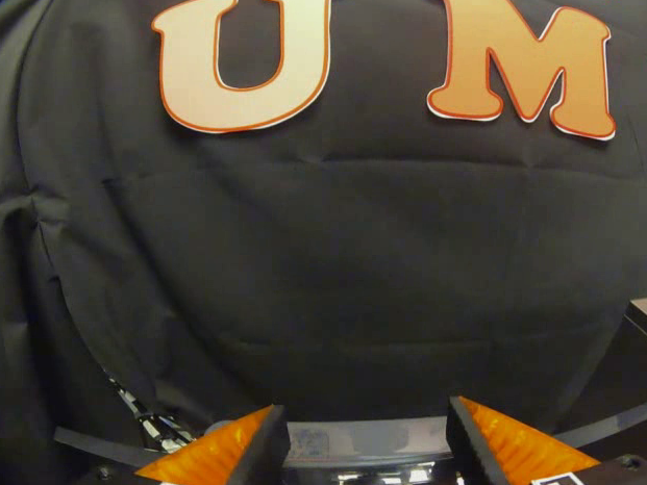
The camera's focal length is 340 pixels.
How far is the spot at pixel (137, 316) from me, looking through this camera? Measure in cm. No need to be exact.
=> ~64 cm
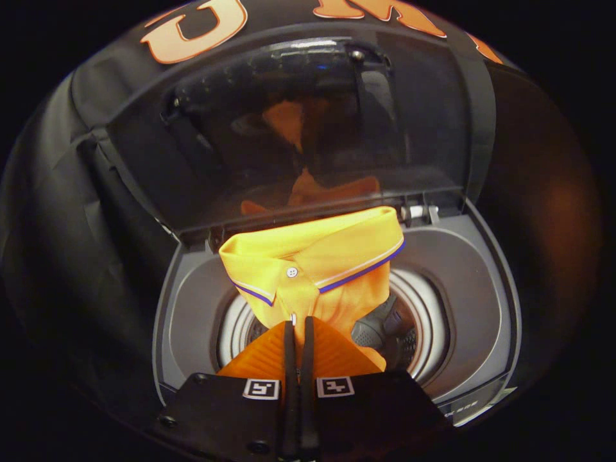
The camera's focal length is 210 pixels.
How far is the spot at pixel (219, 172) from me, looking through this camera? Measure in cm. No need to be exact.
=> ~18 cm
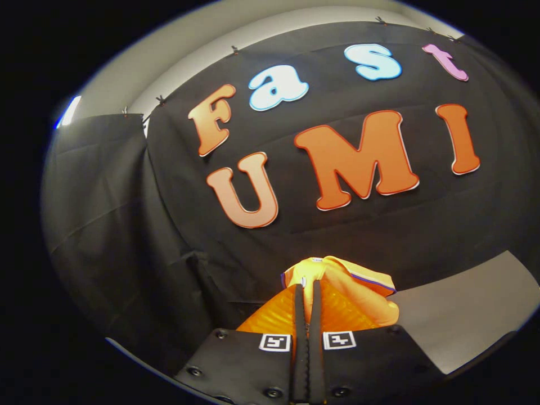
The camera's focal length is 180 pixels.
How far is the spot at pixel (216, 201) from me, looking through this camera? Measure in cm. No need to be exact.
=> ~84 cm
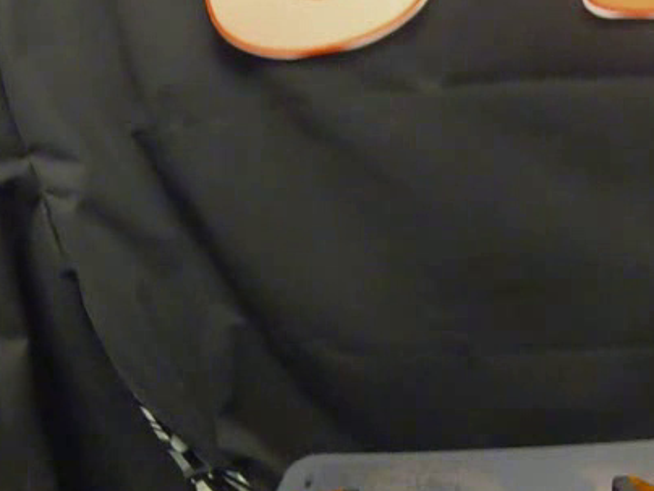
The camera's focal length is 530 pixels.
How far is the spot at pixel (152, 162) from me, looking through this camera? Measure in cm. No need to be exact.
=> ~71 cm
